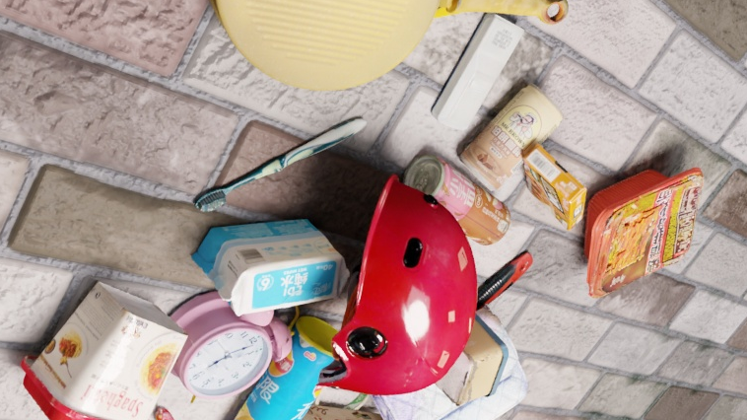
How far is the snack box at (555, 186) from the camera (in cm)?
105.4
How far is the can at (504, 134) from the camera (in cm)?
101.5
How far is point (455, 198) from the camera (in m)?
1.008
